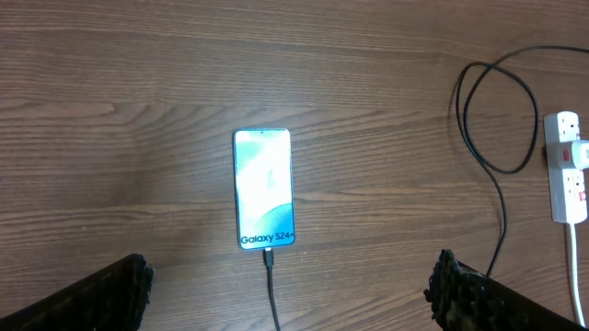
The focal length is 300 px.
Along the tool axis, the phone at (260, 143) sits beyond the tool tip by 300mm.
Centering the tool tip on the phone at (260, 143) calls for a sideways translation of 46mm left.
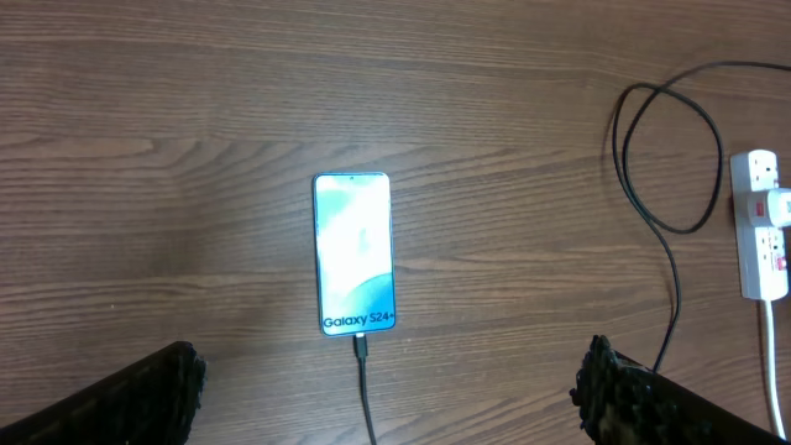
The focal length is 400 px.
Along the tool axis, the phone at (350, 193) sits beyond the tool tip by 300mm.
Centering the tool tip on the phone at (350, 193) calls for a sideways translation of 46mm left.
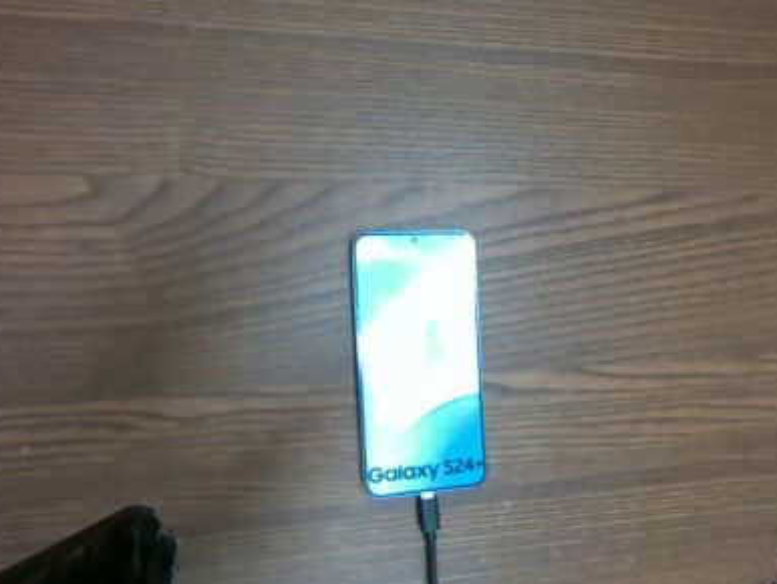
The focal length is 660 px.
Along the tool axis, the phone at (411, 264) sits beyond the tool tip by 300mm.
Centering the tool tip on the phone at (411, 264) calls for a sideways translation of 46mm left.
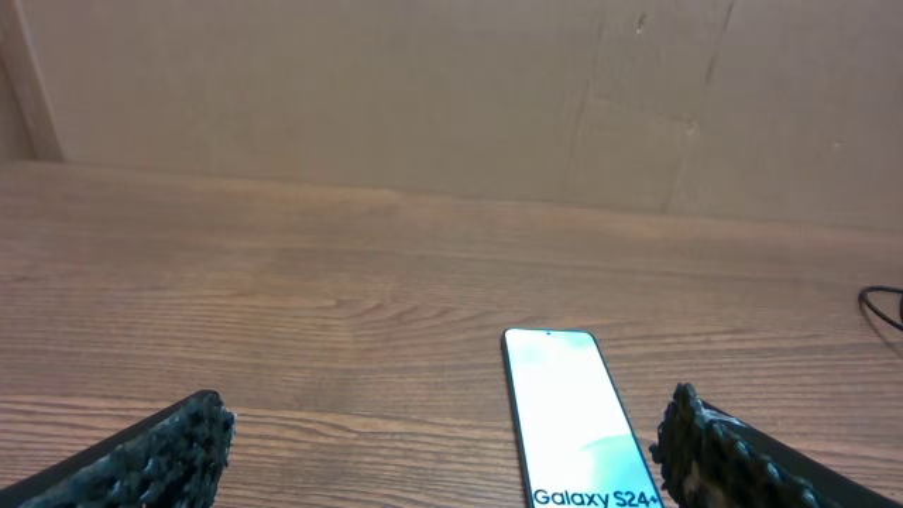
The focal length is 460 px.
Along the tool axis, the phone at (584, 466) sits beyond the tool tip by 117mm.
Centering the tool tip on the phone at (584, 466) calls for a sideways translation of 79mm right.
